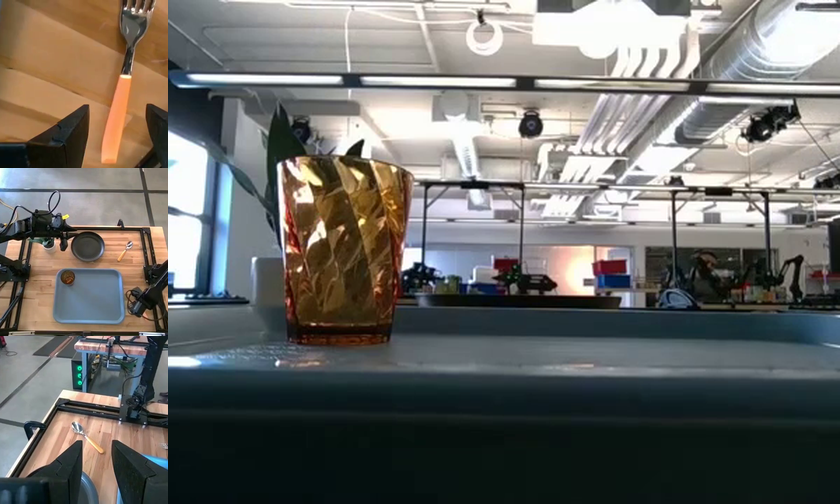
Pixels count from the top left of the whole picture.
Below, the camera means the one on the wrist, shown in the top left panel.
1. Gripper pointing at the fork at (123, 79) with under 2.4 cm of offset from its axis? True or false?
True.
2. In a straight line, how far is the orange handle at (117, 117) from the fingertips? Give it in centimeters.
Approximately 5.7 cm.
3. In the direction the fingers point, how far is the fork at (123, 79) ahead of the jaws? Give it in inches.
Looks like 1.6 in.
